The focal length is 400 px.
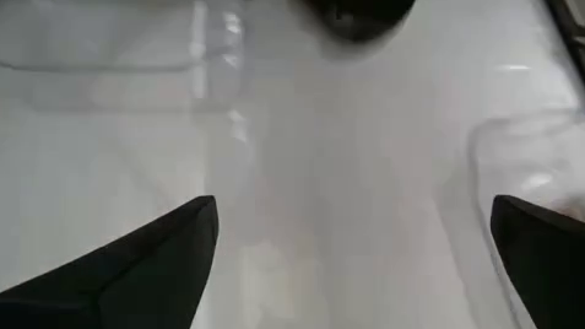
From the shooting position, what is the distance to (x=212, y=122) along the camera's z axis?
1.412ft

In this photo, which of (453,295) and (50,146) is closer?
(453,295)

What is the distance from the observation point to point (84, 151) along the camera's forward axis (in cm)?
41.3

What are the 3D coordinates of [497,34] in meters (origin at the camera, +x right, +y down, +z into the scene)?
(0.268, -0.169, 0.490)

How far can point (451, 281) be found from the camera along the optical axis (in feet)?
1.214

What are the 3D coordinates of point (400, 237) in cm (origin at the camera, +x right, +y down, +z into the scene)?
(10.6, 7.1, 38.6)

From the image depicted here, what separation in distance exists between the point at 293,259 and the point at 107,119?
0.799 ft

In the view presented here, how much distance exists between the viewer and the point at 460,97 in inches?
17.76

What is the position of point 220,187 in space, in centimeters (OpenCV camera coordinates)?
(-7.1, 2.2, 40.2)

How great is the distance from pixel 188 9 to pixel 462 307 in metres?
0.451

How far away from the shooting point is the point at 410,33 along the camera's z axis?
48.7cm

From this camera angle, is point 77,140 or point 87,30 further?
point 87,30

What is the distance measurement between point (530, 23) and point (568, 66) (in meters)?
0.077

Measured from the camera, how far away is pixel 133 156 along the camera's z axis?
0.413m

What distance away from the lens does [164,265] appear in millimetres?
81

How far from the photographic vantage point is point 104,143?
0.418m

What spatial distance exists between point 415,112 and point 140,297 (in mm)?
413

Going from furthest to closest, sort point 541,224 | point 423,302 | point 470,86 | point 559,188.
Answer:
1. point 470,86
2. point 559,188
3. point 423,302
4. point 541,224

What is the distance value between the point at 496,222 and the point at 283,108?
13.83 inches

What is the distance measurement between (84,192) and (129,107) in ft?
0.324

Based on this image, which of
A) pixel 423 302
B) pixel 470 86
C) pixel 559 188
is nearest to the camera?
pixel 423 302

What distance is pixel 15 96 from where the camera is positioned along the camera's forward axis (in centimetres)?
43.6

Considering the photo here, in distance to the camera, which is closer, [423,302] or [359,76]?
[423,302]
